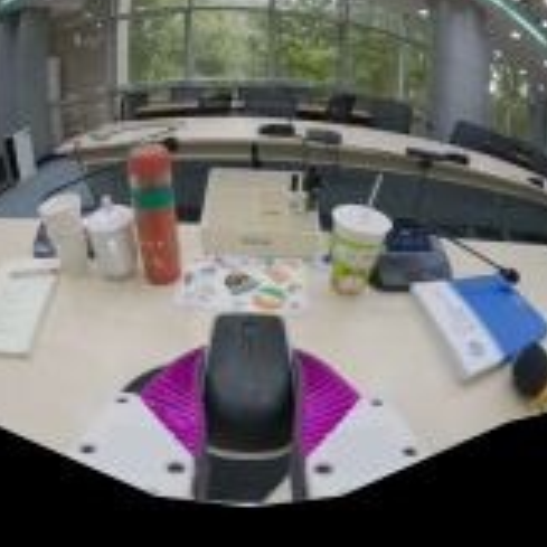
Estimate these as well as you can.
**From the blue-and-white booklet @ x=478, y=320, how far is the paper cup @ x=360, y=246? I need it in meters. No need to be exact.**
0.26

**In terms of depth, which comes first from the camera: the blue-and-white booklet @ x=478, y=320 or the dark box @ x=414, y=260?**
blue-and-white booklet

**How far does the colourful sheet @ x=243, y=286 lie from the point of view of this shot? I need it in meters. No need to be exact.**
0.48

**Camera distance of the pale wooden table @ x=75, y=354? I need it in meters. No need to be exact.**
0.33

